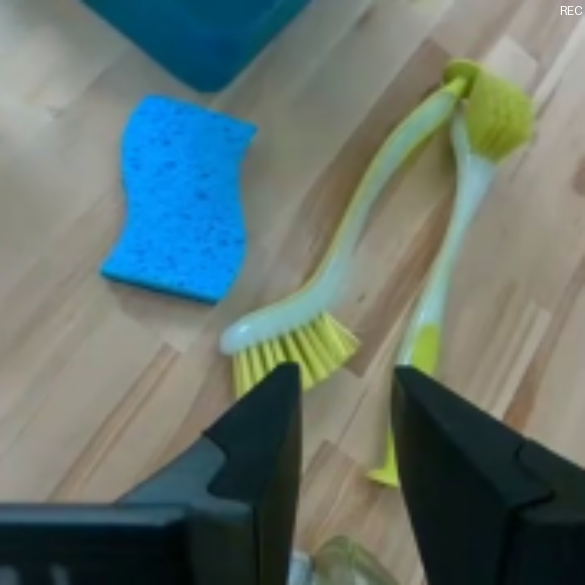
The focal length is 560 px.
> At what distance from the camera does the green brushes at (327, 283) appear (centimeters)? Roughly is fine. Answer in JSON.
{"answer_cm": 31}
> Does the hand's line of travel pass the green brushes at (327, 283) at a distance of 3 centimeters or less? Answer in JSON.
{"answer": false}
